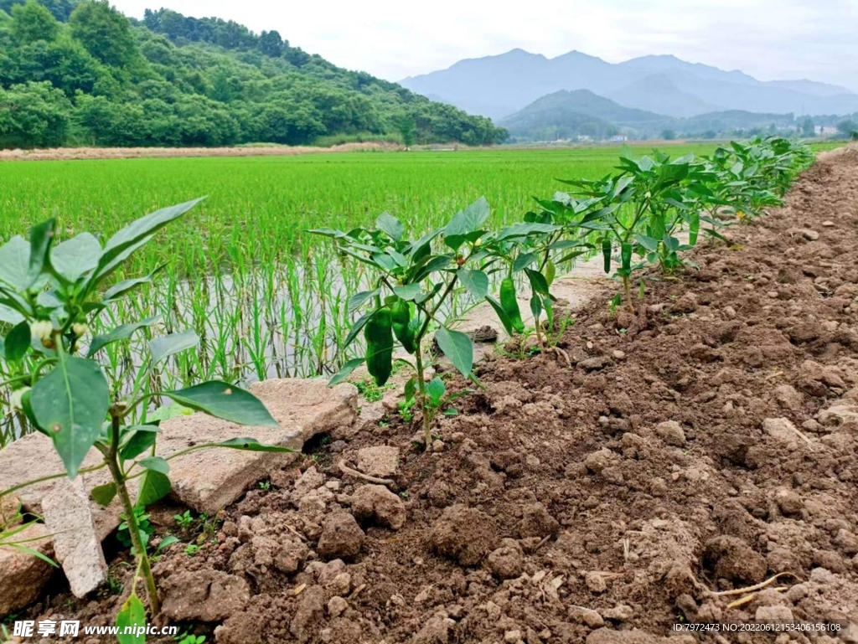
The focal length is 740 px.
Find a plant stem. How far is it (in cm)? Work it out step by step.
Position in the image: (131, 515)
Edges: (111, 409), (154, 616)
Size in pixels = √((154 − 111)² + (616 − 409)²) = 211 px
Actual size ≈ 21.2 cm
Distance from the camera = focal length × actual size / size in pixels = 740 × 21.2 / 211 = 74.4 cm
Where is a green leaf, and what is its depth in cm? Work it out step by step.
Position in the image: (71, 407)
Edges: (70, 477), (72, 356)
Size in pixels = √((72 − 70)² + (477 − 356)²) = 121 px
Actual size ≈ 9.3 cm
Distance from the camera = focal length × actual size / size in pixels = 740 × 9.3 / 121 = 56.9 cm
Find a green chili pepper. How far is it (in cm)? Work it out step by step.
Position in the image: (379, 346)
Edges: (379, 386), (383, 306)
Size in pixels = √((383 − 379)² + (386 − 306)²) = 80 px
Actual size ≈ 10.5 cm
Distance from the camera = focal length × actual size / size in pixels = 740 × 10.5 / 80 = 97.1 cm
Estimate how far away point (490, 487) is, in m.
0.945
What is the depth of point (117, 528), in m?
0.890
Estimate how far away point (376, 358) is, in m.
0.974
